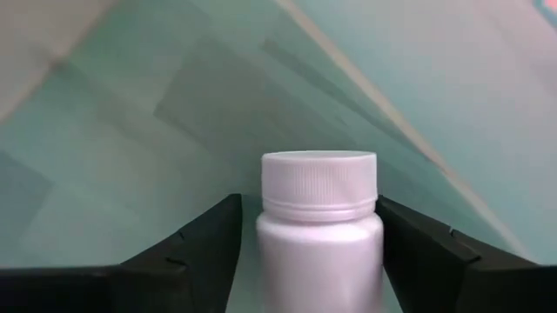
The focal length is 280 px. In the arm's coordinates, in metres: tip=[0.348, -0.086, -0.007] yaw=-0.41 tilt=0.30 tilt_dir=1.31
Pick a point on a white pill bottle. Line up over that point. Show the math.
White pill bottle: pixel (319, 235)
Going straight down, the gripper lands at: (310, 204)
Error right in the image ≈ 0.001 m
Error up in the image ≈ -0.001 m
Image right, in the arm's axes = (cos(yaw), sin(yaw)) = (cos(-0.41), sin(-0.41)) = (0.917, -0.399)
Image up, in the arm's axes = (-sin(yaw), cos(yaw)) = (0.399, 0.917)
Move = error right × image right + error up × image up = 0.001 × (0.917, -0.399) + (-0.001) × (0.399, 0.917) = (0.001, -0.001) m
Goal = tip + move = (0.348, -0.086) + (0.001, -0.001) = (0.349, -0.087) m
Length of the move = √(0.001² + (-0.001)²) = 0.001 m
Lined up to begin with (within 0.02 m)? 0.001 < 0.02, so yes
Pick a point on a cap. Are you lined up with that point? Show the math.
Cap: pixel (319, 183)
Going straight down, the gripper lands at: (310, 204)
Error right in the image ≈ 0.001 m
Error up in the image ≈ 0.013 m
Image right, in the arm's axes = (cos(yaw), sin(yaw)) = (cos(-0.41), sin(-0.41)) = (0.917, -0.399)
Image up, in the arm's axes = (-sin(yaw), cos(yaw)) = (0.399, 0.917)
Move = error right × image right + error up × image up = 0.001 × (0.917, -0.399) + 0.013 × (0.399, 0.917) = (0.006, 0.012) m
Goal = tip + move = (0.348, -0.086) + (0.006, 0.012) = (0.354, -0.074) m
Length of the move = √(0.006² + 0.012²) = 0.013 m
Lined up (within 0.02 m)? 0.013 < 0.02, so yes
